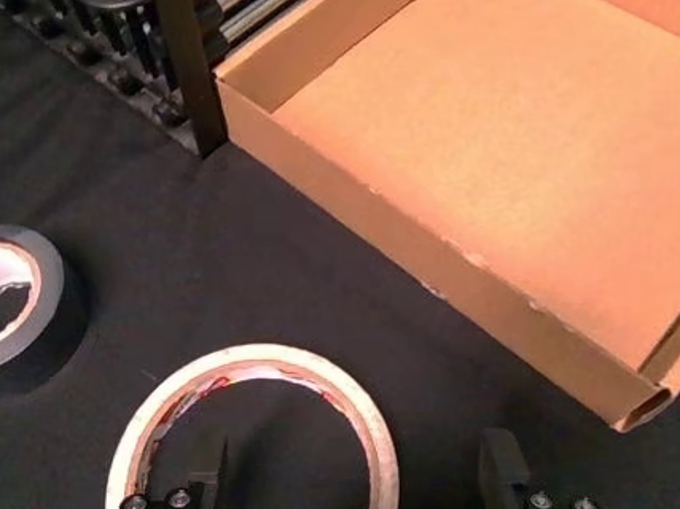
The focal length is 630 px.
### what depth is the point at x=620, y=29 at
The point at x=620, y=29 appears at a camera distance of 31.5 centimetres.

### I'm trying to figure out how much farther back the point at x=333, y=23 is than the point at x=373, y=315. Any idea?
Behind the point at x=373, y=315, at a greater camera distance, sits the point at x=333, y=23, by 5.1 centimetres.

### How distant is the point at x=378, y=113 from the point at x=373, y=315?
In the real scene, the point at x=373, y=315 and the point at x=378, y=113 are separated by 10.2 centimetres, point to point.

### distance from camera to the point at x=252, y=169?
The camera sees the point at x=252, y=169 at a depth of 27.4 centimetres.

